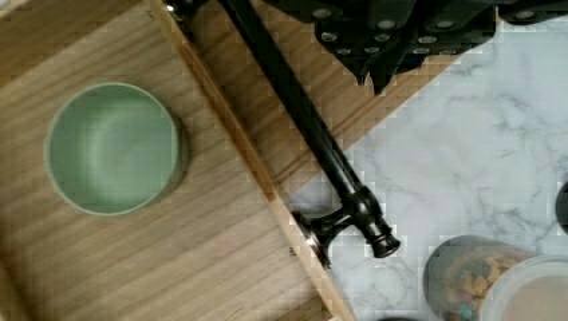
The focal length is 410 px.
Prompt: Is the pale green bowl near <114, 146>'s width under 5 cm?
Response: No.

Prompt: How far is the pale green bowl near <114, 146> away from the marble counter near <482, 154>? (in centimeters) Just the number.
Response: 36.1

